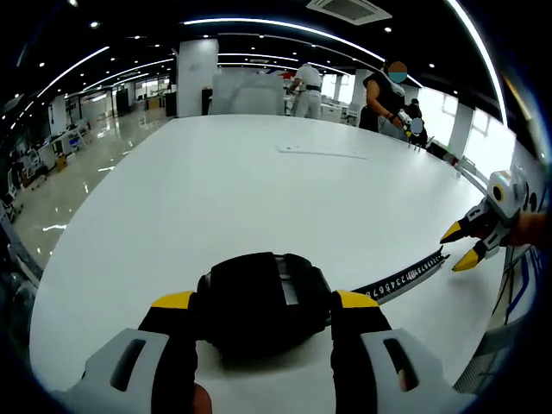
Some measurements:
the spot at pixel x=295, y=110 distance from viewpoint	2318 millimetres
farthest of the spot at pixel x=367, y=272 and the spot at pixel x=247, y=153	the spot at pixel x=247, y=153
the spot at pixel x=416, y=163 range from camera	659 millimetres
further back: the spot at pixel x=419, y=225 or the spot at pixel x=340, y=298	the spot at pixel x=419, y=225
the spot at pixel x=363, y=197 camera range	322 millimetres
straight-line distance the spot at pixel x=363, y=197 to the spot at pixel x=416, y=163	646 millimetres
